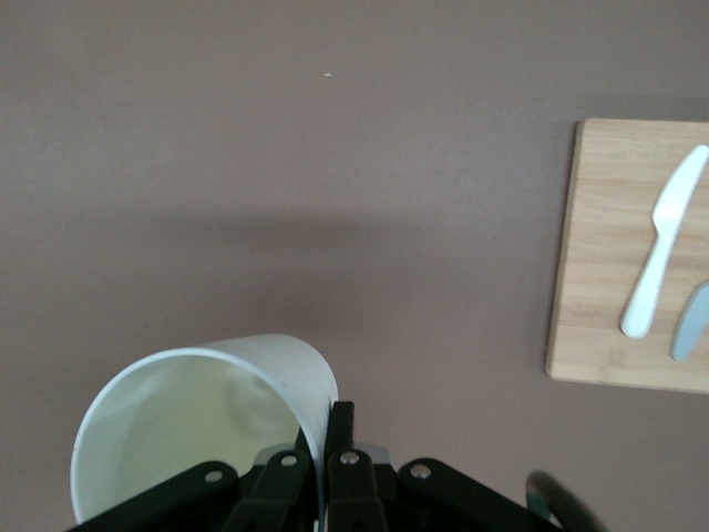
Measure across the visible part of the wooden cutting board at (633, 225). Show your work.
Actual span ≈ 23.7 cm
Edge pixels: (627, 384), (638, 121)
Span in the image = sqrt((638 - 627)^2 + (384 - 121)^2) = 263 px
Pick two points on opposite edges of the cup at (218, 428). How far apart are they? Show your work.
Actual span ≈ 7.5 cm
Edge pixels: (78, 429), (326, 428)
Span in the image = sqrt((326 - 78)^2 + (429 - 428)^2) = 248 px
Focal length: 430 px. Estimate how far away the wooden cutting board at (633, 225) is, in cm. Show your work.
Depth = focal length * actual span / span in the image = 430 * 23.7 / 263 = 38.7 cm
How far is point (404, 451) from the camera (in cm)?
44.3
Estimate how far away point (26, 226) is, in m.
0.44
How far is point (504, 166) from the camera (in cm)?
39.1
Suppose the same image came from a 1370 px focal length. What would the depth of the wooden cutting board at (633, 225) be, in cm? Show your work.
Depth = focal length * actual span / span in the image = 1370 * 23.7 / 263 = 123.5 cm
